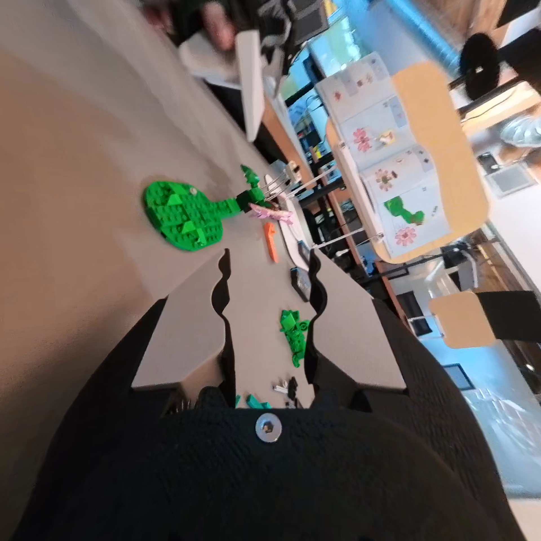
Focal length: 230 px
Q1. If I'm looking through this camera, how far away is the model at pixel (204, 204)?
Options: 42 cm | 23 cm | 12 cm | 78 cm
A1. 23 cm

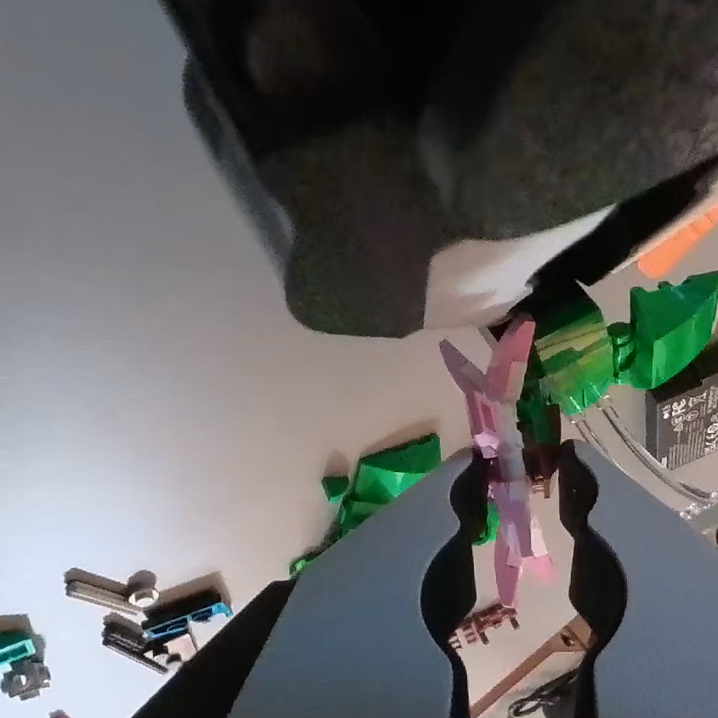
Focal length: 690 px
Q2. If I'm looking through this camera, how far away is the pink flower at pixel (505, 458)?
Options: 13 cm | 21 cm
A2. 13 cm

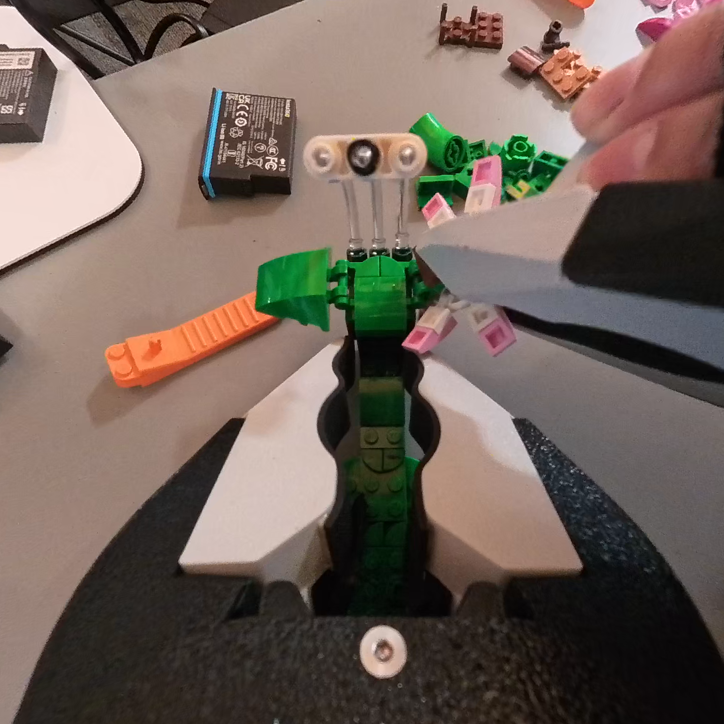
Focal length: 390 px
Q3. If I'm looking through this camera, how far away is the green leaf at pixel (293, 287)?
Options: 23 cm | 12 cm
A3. 12 cm

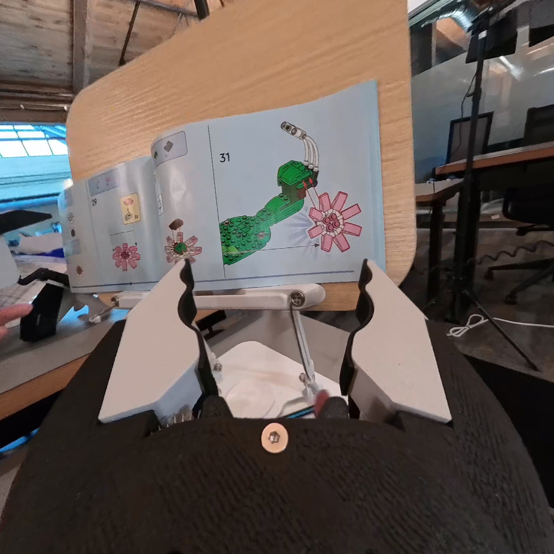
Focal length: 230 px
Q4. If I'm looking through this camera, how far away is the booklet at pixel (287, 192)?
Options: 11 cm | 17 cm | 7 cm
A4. 17 cm

